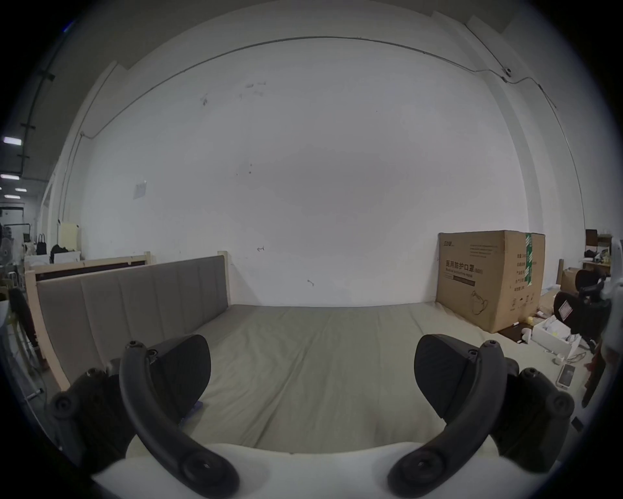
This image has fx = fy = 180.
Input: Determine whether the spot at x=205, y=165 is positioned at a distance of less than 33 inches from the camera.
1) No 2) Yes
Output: 1
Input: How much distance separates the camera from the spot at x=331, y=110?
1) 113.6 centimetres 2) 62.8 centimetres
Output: 1
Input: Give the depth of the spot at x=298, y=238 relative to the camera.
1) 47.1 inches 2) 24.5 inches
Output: 1
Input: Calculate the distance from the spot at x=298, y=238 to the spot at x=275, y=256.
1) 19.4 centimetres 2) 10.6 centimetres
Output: 1
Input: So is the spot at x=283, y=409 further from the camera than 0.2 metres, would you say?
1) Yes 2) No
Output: 1
